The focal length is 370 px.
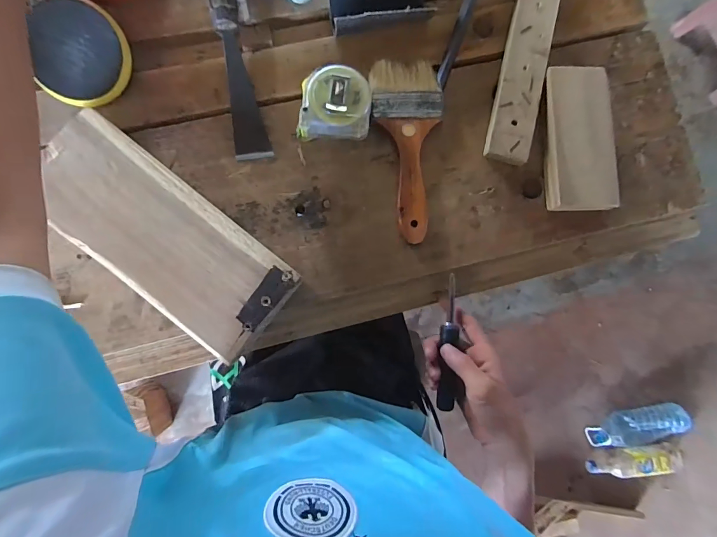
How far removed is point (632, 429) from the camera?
44.40 inches

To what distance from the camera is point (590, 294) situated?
121.7 centimetres

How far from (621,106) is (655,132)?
1.75 inches

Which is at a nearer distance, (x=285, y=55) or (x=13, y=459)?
(x=13, y=459)

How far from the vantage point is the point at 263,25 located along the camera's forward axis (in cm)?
37.7

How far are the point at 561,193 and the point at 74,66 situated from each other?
47.2 cm

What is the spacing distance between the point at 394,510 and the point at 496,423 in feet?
0.465

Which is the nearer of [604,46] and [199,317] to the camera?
[199,317]

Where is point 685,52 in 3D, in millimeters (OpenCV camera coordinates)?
(1140, -755, 1277)

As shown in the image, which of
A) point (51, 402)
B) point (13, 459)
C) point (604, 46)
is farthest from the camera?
point (604, 46)

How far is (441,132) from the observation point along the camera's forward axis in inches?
14.73

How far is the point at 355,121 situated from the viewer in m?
0.342

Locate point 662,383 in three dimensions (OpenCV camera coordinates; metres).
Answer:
(0.986, 0.372, 1.187)

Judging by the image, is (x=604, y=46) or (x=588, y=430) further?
(x=588, y=430)

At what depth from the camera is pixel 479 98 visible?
386 mm

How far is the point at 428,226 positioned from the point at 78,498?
0.312 m

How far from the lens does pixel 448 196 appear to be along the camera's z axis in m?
0.370

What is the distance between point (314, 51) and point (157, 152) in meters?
0.187

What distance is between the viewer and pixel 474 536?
223mm

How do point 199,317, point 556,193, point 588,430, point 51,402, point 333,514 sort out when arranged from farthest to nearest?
point 588,430
point 556,193
point 199,317
point 333,514
point 51,402

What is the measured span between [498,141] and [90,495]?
0.393 meters

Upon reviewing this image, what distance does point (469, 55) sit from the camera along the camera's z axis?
38.7 centimetres

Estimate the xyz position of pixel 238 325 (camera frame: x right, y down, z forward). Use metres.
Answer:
(-0.101, 0.048, 0.309)
